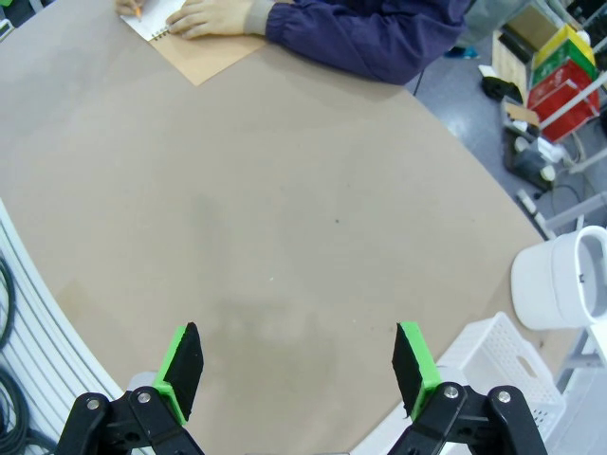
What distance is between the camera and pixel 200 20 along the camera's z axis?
17.68 inches

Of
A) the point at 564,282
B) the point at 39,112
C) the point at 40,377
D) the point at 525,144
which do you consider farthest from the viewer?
the point at 525,144

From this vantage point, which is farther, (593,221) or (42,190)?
(593,221)

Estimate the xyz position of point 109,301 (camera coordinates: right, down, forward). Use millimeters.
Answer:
(-236, 80, 368)

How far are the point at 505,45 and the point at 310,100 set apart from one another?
7.934 feet

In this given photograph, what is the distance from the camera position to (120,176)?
0.407 metres

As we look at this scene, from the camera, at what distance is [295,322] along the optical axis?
39.9cm

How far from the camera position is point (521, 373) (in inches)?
15.29

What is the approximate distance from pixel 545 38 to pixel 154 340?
3.022 meters

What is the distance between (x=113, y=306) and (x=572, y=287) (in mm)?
566

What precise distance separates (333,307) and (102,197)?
32.9 cm

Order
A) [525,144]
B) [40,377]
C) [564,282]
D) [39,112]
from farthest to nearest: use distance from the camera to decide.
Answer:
[525,144]
[40,377]
[39,112]
[564,282]

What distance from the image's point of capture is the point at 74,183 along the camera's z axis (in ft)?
1.294

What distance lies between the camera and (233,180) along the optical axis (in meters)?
0.430

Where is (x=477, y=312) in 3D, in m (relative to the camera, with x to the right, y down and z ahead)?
(0.246, 0.109, 0.438)

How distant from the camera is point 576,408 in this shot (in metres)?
1.065

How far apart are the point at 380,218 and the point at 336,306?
131mm

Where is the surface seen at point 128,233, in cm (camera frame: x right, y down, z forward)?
(-21.8, -0.3, 39.2)

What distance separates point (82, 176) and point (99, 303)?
175 mm

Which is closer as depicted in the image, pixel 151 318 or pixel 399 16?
pixel 151 318

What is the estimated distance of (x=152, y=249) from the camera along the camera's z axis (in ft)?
1.287

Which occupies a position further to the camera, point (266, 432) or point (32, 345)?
point (32, 345)

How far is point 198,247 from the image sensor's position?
40.2cm
